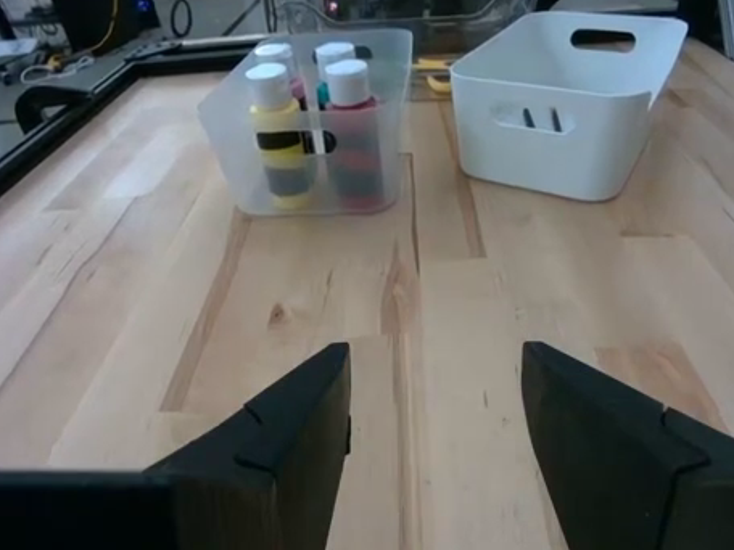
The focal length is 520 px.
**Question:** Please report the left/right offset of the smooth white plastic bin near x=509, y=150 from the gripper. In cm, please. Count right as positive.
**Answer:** 7

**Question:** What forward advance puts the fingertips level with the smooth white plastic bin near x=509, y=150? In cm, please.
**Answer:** 28

